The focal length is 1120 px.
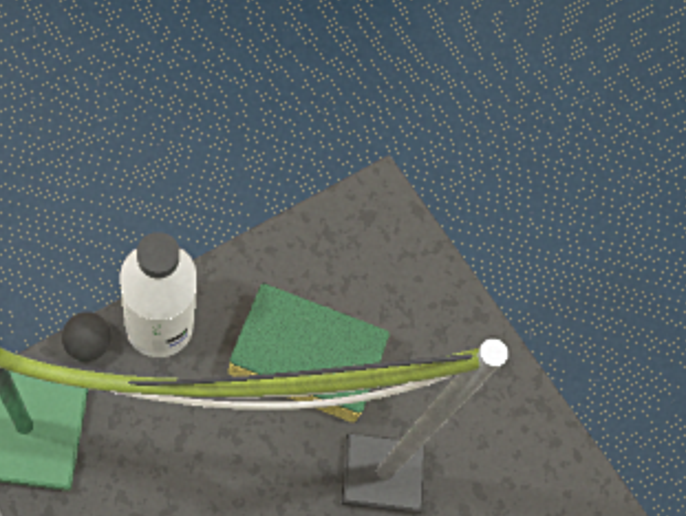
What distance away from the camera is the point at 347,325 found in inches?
35.64

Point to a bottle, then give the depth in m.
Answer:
[159,296], 0.796 m

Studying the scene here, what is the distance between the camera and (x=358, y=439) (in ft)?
2.926

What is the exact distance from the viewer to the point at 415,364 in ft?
2.081

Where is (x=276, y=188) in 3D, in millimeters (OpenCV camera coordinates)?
(-106, -111, 1794)

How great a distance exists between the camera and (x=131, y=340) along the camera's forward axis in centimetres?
90.2

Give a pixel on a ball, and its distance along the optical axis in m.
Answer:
(87, 336), 0.867 m

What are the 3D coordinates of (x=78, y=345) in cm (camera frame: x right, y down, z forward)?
(-20.7, 6.8, 86.7)

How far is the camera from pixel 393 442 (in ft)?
2.938

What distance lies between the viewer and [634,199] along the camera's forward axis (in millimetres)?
1880

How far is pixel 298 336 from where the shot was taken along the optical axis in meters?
0.896

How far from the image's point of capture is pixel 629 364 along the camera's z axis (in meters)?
1.769

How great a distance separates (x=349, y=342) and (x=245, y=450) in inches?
4.69
